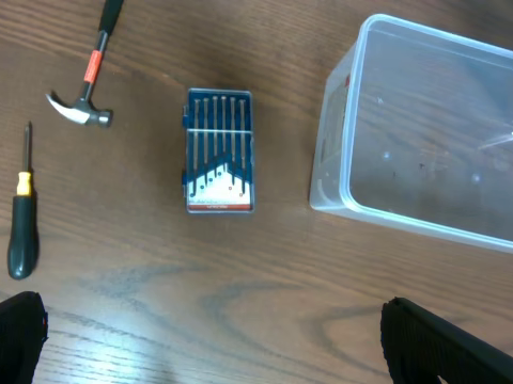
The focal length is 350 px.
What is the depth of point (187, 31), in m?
0.387
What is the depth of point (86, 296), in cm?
32.9
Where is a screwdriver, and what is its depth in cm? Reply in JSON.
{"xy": [24, 243], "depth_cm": 31.5}
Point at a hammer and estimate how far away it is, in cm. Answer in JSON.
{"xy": [80, 113], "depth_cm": 34.9}
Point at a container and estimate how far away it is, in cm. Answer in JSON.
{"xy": [434, 165], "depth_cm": 40.5}
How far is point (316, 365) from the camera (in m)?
0.352
